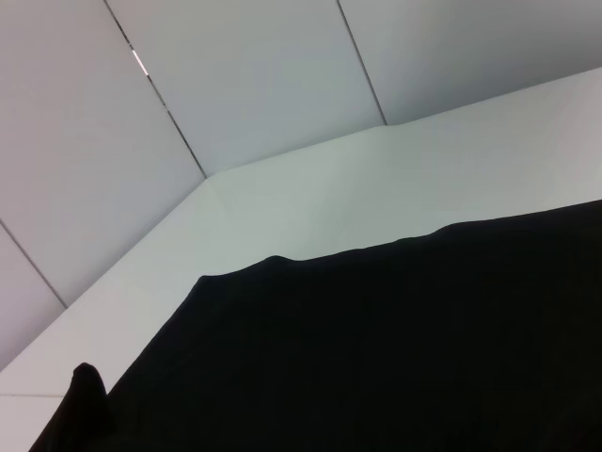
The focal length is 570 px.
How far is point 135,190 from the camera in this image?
1024mm

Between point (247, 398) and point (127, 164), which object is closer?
point (247, 398)

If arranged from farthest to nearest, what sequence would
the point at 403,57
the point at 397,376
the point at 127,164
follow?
the point at 127,164
the point at 403,57
the point at 397,376

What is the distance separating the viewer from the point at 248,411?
1.552ft

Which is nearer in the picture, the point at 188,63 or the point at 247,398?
the point at 247,398

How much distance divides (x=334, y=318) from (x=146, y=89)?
2.311ft

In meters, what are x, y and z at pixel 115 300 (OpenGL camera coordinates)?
(-0.274, -0.105, -0.820)

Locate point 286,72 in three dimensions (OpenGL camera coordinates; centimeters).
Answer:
(-3.4, 26.2, -96.8)

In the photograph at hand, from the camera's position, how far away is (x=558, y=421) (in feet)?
1.10

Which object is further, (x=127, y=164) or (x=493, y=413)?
(x=127, y=164)

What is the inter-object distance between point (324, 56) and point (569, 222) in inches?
21.56

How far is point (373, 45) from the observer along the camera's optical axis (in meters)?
0.89

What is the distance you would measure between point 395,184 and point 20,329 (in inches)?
22.91

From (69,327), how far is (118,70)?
46.5 centimetres

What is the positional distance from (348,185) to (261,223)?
0.14 metres

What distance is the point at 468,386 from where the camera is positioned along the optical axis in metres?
0.39

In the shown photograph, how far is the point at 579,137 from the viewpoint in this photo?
62.7 centimetres

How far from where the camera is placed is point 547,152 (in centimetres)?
63.1

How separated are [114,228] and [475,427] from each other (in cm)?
76.9

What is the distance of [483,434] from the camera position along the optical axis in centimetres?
35.3

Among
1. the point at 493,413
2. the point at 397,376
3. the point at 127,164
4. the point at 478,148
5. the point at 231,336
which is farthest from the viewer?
the point at 127,164

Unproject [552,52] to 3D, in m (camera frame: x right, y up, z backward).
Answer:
(0.344, 0.245, -0.805)

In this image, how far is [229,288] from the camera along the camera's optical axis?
681 millimetres
